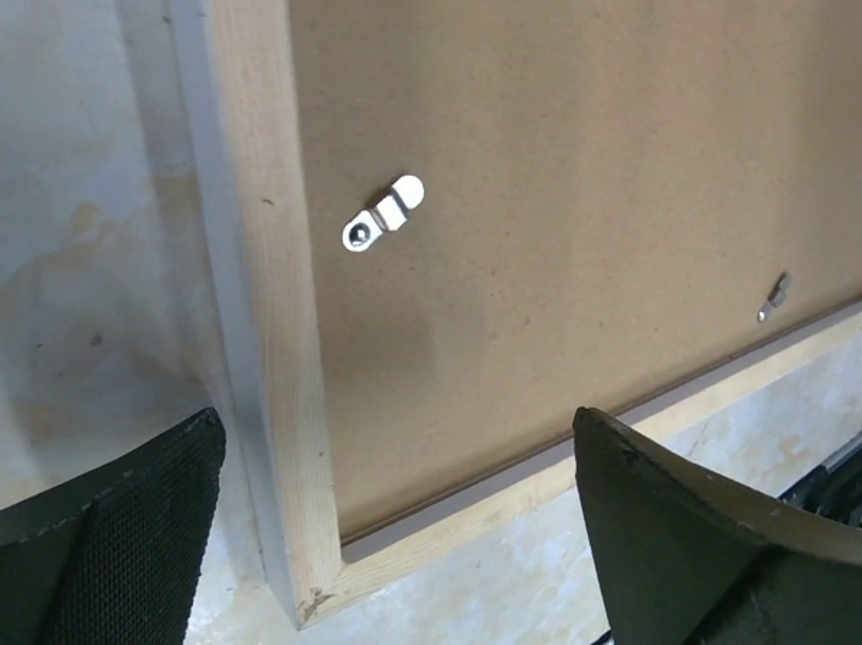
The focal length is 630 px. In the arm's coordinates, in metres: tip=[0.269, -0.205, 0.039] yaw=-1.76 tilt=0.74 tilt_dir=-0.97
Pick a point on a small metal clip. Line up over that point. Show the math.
Small metal clip: pixel (776, 300)
Where the gripper would land: (353, 391)
Error right in the image ≈ 0.217 m
Error up in the image ≈ -0.009 m (as if seen from straight overhead; perspective puts the point's pixel above the landing spot)
Image right, in the arm's axes = (cos(yaw), sin(yaw)) = (cos(-1.76), sin(-1.76)) = (-0.188, -0.982)
Image up, in the arm's axes = (-sin(yaw), cos(yaw)) = (0.982, -0.188)
Move = error right × image right + error up × image up = 0.217 × (-0.188, -0.982) + (-0.009) × (0.982, -0.188) = (-0.050, -0.211) m
New position = tip + move = (0.269, -0.205) + (-0.050, -0.211) = (0.219, -0.416) m
Distance to move = √((-0.050)² + (-0.211)²) = 0.217 m
Lined up before moving (within 0.02 m)? 0.217 ≥ 0.02, so no
